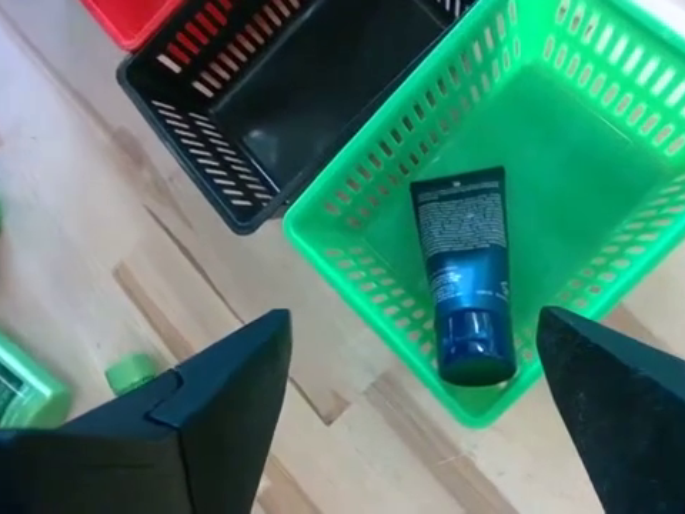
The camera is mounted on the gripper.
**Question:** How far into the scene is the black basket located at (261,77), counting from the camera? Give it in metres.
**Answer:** roughly 0.260 m

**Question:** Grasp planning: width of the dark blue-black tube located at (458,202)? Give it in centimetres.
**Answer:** roughly 3.1 cm

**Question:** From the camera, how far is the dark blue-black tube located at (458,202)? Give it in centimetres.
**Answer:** roughly 20.8 cm

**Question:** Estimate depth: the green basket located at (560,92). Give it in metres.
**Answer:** roughly 0.218 m

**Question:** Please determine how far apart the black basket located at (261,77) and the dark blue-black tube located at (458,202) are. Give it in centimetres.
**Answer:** roughly 13.7 cm

